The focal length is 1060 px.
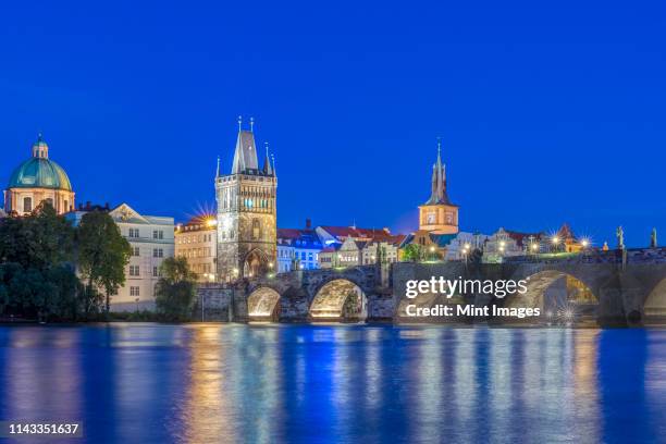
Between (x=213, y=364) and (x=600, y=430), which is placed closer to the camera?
(x=600, y=430)

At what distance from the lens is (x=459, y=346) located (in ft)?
171

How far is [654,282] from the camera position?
253 feet

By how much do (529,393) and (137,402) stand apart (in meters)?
10.2

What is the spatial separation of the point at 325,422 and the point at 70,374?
46.8 ft

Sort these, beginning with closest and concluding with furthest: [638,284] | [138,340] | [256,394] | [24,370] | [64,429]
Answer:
[64,429] < [256,394] < [24,370] < [138,340] < [638,284]

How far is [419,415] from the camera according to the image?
77.2ft

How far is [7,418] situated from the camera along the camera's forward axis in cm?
2275

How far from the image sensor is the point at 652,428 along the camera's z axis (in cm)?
2175

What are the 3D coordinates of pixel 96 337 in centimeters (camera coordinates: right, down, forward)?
(-1440, 705, 6419)

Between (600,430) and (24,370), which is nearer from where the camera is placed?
(600,430)

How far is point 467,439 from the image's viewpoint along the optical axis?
20172mm

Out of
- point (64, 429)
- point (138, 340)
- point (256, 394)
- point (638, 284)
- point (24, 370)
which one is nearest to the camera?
point (64, 429)

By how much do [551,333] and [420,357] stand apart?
2963cm

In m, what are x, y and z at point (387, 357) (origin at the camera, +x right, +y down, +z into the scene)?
(2.27, 5.59, 43.53)

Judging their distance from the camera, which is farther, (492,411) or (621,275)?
(621,275)

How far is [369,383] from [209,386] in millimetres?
4705

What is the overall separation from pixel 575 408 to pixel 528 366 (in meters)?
13.1

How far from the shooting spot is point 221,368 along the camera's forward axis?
123 feet

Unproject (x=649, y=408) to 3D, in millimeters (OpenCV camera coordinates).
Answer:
(7438, 4391, 24828)

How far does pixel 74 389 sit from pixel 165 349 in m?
21.5

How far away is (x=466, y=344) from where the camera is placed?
179ft

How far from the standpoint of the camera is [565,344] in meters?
53.8
